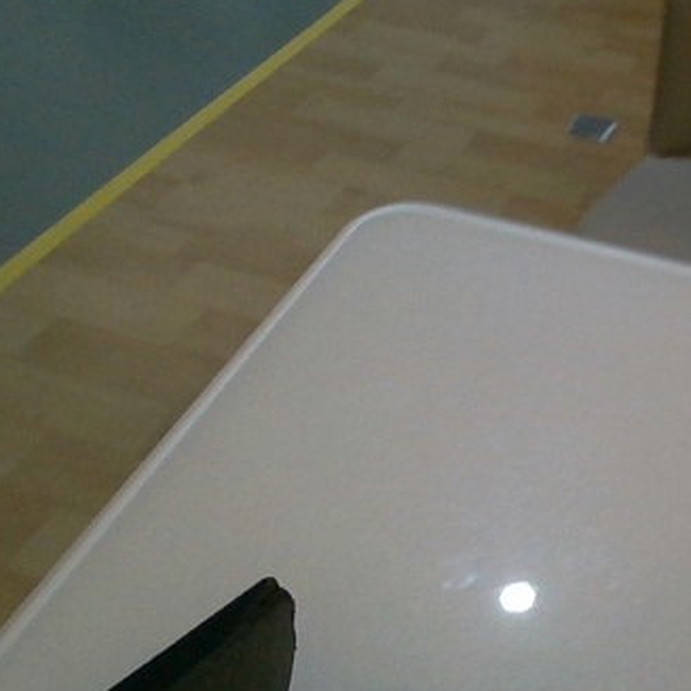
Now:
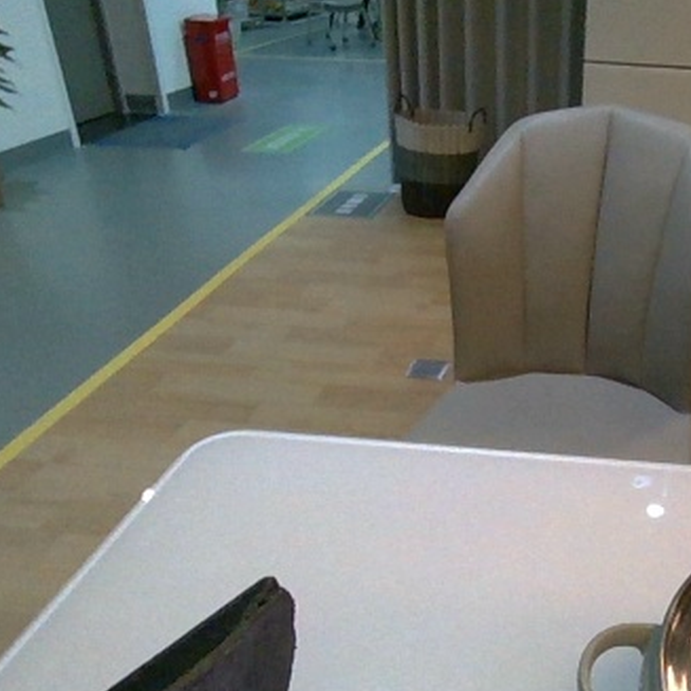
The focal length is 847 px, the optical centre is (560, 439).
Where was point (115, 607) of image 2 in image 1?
[260, 442]
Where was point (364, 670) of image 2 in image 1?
[589, 600]
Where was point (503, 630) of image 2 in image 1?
out of view
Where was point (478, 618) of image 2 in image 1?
out of view
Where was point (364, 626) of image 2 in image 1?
[586, 527]
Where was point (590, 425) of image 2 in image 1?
out of view
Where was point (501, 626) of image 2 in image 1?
out of view
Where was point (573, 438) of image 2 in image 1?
out of view
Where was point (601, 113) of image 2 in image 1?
out of view
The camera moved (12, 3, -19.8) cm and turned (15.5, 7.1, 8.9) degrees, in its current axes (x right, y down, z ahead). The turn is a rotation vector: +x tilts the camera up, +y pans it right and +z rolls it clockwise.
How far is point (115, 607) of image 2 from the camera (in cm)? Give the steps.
In image 1: (260, 442)
Lens distortion: small
Corrected for the turn = (260, 442) rotated by (-15.5, -7.1, -8.9) degrees = (141, 745)
Disparity in y = 745 - 607 = 138 px
Pixels from centre = 745 - 439 = 306 px
Depth = (focal length * move down - pixels from centre * move ahead) / disparity = (847 * 3 - 306 * (-19.8)) / 138 = (2541 - (-6058.8)) / 138 = 8599.8 / 138 = 62.3 cm
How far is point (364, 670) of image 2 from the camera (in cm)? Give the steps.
In image 1: (589, 600)
Lens distortion: small
Corrected for the turn = (589, 600) rotated by (-15.5, -7.1, -8.9) degrees = (527, 858)
Disparity in y = 858 - 670 = 188 px
Pixels from centre = 858 - 439 = 419 px
Depth = (focal length * move down - pixels from centre * move ahead) / disparity = (847 * 3 - 419 * (-19.8)) / 188 = (2541 - (-8296.2)) / 188 = 10837.2 / 188 = 57.6 cm
